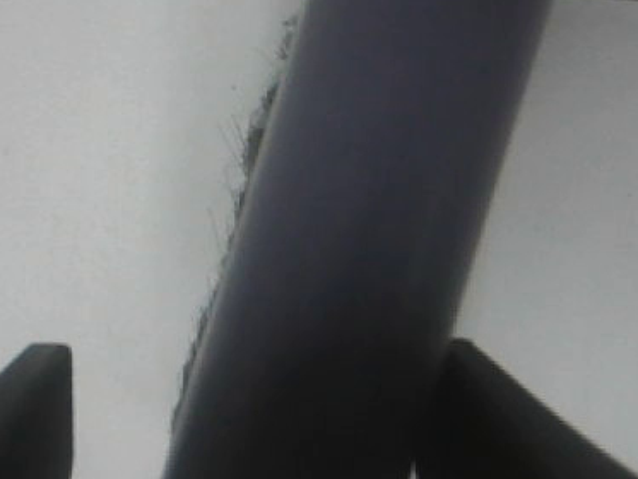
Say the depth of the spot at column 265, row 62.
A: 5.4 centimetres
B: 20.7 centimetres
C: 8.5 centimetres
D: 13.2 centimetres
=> B: 20.7 centimetres
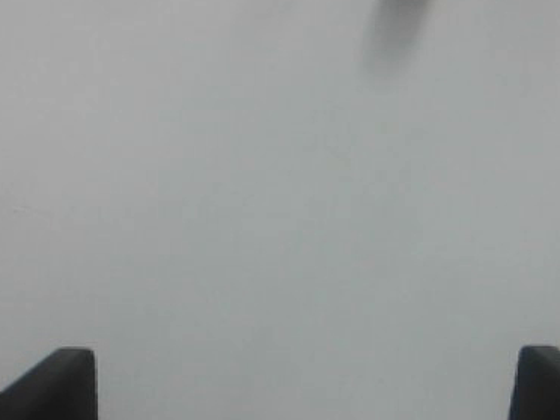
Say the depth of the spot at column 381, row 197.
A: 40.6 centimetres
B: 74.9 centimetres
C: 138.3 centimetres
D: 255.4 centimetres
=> A: 40.6 centimetres
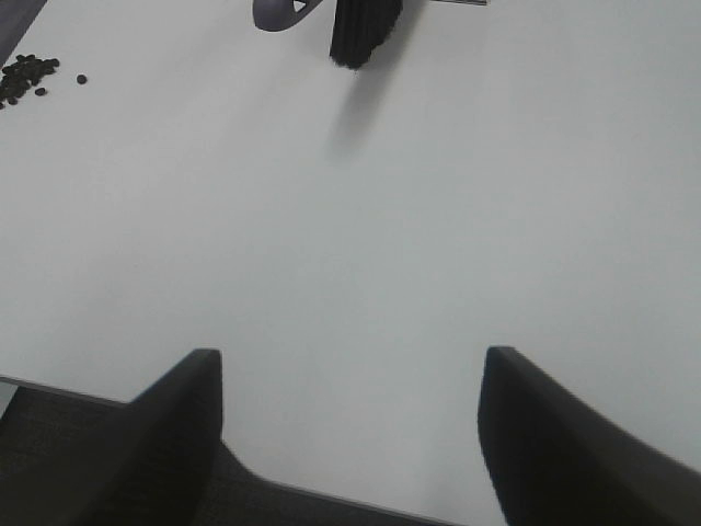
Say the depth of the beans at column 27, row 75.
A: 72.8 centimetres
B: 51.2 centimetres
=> B: 51.2 centimetres
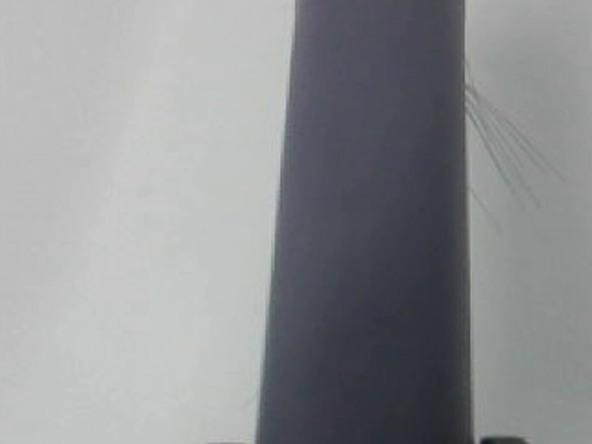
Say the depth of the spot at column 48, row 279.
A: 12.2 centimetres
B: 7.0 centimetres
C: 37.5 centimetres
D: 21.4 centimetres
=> C: 37.5 centimetres
